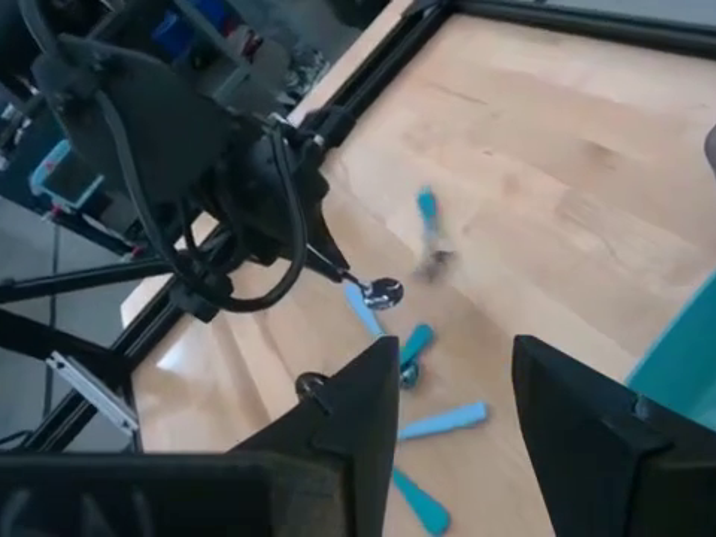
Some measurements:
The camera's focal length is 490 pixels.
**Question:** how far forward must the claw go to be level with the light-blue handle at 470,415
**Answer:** approximately 8.7 inches

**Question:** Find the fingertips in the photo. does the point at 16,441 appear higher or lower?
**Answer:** lower

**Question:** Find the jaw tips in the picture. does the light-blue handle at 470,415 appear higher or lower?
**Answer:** lower

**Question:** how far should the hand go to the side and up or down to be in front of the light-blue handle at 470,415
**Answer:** right: 1.5 inches / down: 7.3 inches

